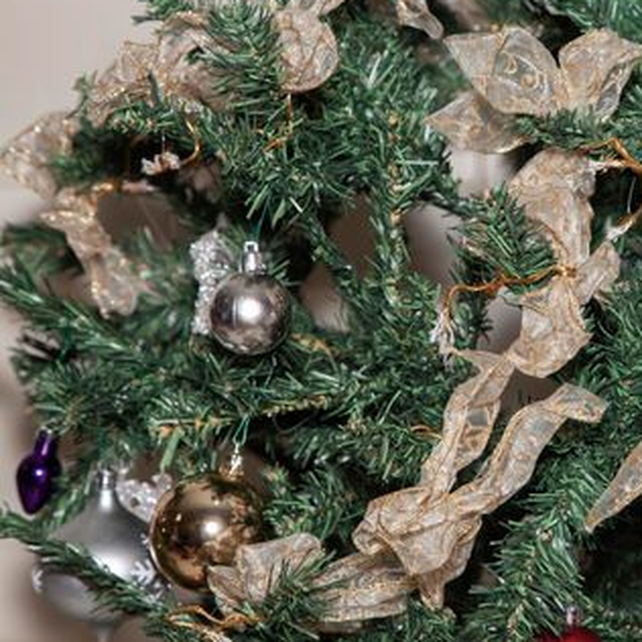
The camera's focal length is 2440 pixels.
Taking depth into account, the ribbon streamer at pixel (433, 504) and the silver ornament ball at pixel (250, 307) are 0.21 m apart.
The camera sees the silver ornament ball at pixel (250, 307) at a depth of 1.66 m.
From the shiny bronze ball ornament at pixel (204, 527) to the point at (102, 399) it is 0.15 m.
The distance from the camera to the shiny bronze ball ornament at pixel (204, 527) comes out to 1.69 m.
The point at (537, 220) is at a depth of 1.60 m.
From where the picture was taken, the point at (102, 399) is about 1.78 m away.
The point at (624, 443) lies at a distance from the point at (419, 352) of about 0.15 m.
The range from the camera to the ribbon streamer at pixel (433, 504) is 1.55 m.
